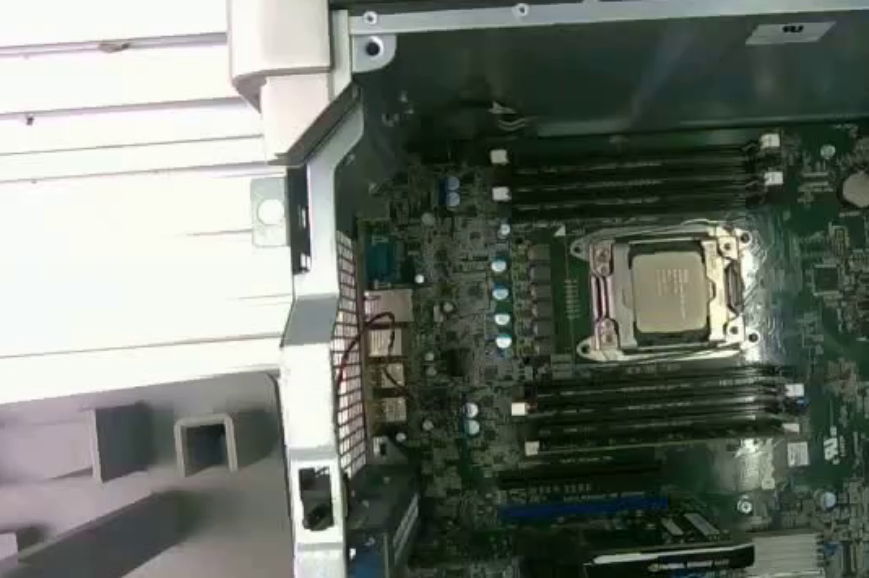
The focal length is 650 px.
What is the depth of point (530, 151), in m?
0.360
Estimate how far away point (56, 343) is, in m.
0.370
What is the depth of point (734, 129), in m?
0.361
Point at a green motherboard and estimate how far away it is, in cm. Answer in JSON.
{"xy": [741, 426], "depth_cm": 35.7}
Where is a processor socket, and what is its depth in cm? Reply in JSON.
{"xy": [665, 283], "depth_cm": 35.3}
